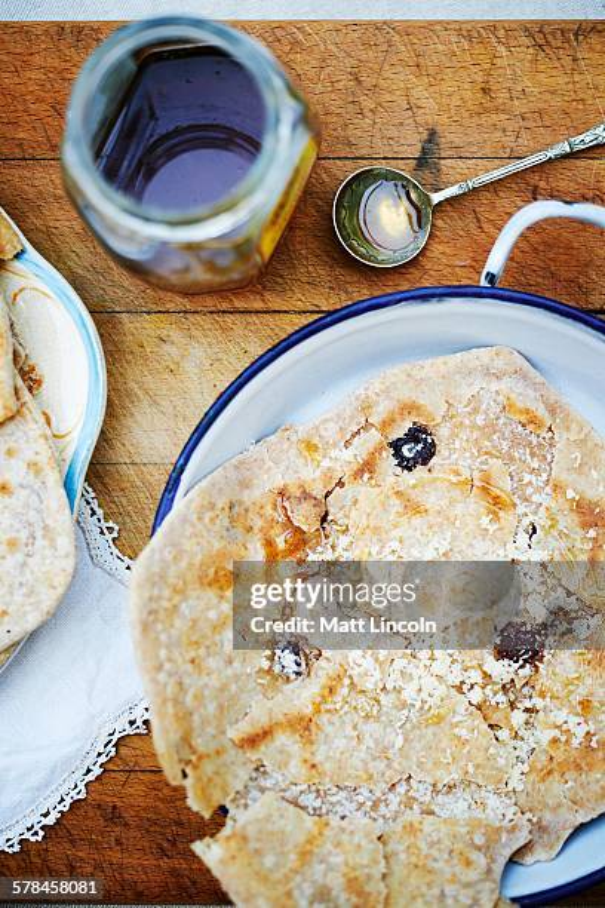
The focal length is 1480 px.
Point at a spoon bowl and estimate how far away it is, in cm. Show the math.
Pixel: (381, 217)
Endpoints: (346, 180), (417, 254)
Size in pixels = √((417 - 346)² + (254 - 180)²) = 103 px
True size ≈ 3.8 cm
Depth = focal length · true size / size in pixels = 1480 · 3.8 / 103 = 54.6 cm
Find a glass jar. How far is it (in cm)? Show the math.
Pixel: (202, 224)
Endpoints: (143, 22), (226, 287)
Size in pixels = √((226 - 143)² + (287 - 22)²) = 278 px
True size ≈ 8.8 cm
Depth = focal length · true size / size in pixels = 1480 · 8.8 / 278 = 46.8 cm
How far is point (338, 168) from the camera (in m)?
0.55
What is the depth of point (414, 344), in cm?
52.9
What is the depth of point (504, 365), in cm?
52.2
